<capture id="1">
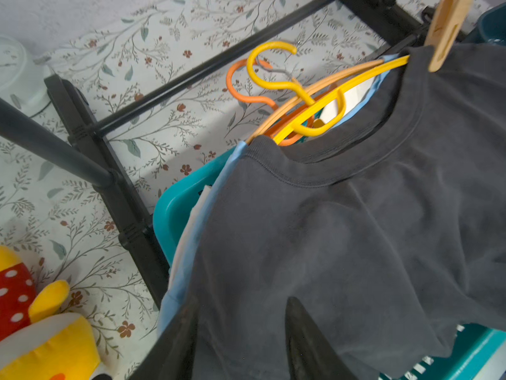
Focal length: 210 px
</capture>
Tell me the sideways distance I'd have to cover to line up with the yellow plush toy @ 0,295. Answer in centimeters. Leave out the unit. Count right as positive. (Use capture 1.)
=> -25.7
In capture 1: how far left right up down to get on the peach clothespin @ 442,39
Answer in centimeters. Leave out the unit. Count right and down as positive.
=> (+18.7, -11.5)
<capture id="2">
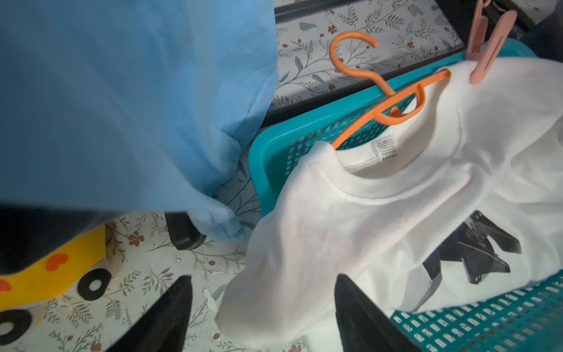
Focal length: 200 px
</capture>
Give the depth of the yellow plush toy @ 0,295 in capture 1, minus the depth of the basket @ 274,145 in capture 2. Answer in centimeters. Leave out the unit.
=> 3.4
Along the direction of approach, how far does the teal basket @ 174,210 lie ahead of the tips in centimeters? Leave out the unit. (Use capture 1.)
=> 10.9
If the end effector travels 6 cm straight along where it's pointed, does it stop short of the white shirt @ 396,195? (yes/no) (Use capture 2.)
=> yes
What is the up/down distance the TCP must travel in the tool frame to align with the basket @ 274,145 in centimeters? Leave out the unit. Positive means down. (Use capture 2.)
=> -2.6
